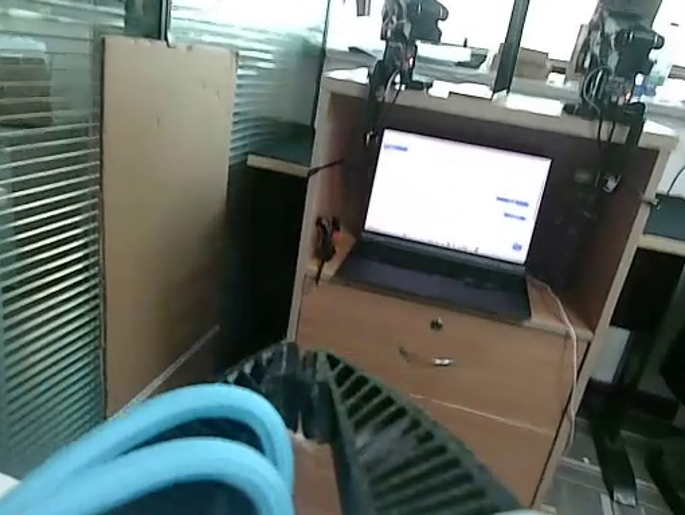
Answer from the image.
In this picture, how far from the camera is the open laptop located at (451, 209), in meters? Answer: 1.516 meters
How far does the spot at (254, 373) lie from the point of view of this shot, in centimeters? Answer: 12.3 centimeters
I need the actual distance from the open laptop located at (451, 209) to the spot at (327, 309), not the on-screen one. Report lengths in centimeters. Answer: 44.0 centimeters
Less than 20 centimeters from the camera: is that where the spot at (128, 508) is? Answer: Yes
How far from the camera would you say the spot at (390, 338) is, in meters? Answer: 1.305 meters
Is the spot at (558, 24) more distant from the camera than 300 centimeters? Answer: No
